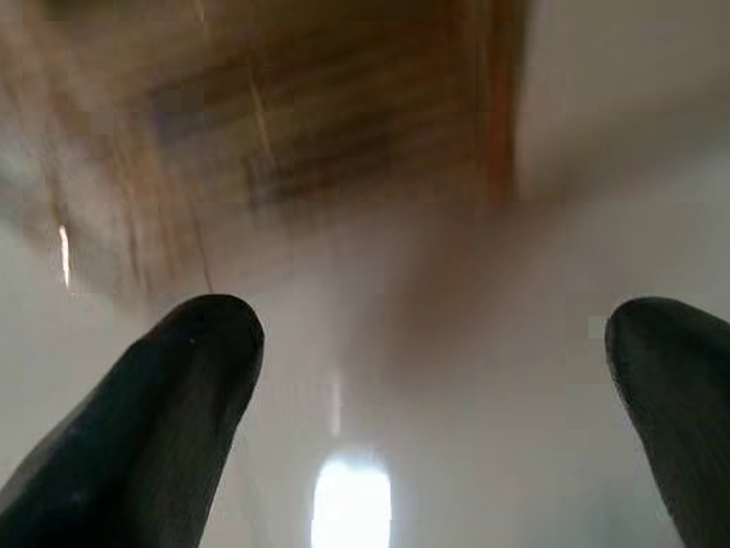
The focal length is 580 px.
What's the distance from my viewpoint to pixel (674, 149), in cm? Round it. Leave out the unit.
86
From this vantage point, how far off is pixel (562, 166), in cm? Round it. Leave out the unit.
87
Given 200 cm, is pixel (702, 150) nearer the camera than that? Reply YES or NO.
YES
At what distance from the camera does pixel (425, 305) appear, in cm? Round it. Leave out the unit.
84
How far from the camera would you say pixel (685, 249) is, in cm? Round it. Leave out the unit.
82
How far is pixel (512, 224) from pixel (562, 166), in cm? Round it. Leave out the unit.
12
